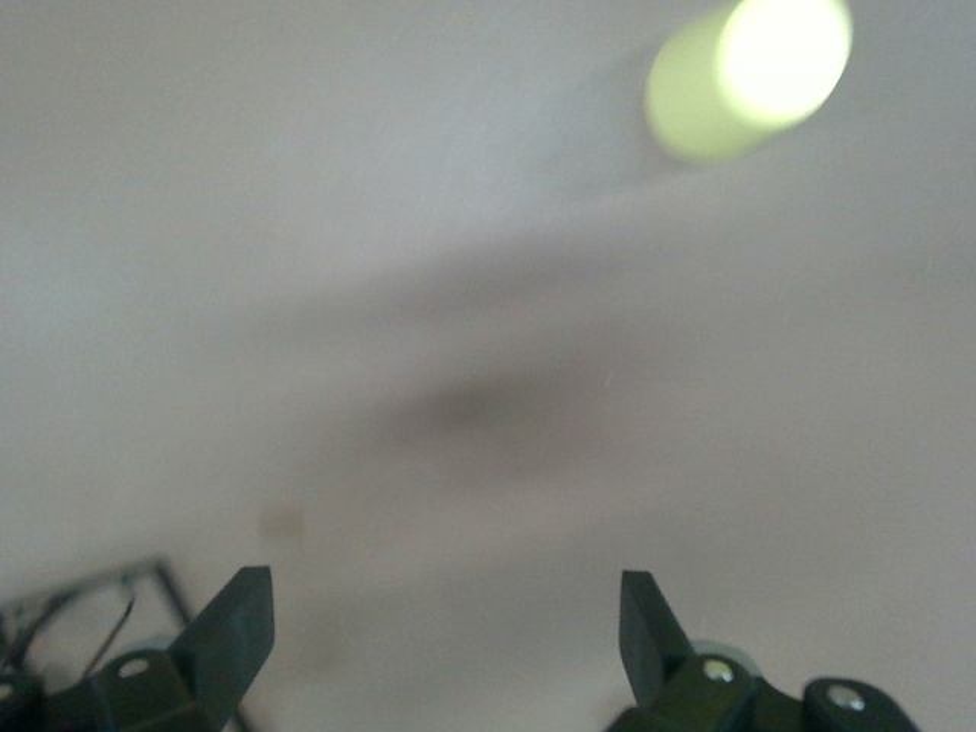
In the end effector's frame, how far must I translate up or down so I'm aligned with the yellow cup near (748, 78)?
Up: 17.4 cm.
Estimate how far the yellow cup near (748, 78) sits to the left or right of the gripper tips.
Right: 12.3 cm.
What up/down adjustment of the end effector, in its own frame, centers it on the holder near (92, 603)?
Down: 13.2 cm.
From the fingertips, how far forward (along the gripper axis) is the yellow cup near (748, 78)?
Approx. 11.0 cm.
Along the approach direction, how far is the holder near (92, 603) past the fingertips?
Approx. 23.4 cm.
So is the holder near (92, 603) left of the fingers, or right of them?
Left.
